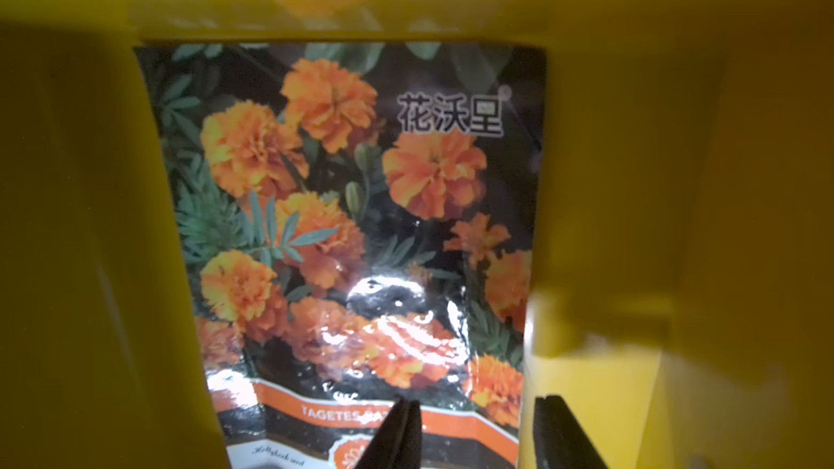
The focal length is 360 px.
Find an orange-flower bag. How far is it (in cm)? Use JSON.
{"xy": [350, 160], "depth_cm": 10.1}
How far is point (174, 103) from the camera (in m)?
0.102
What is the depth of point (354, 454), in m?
0.131
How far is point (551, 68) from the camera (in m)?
0.089
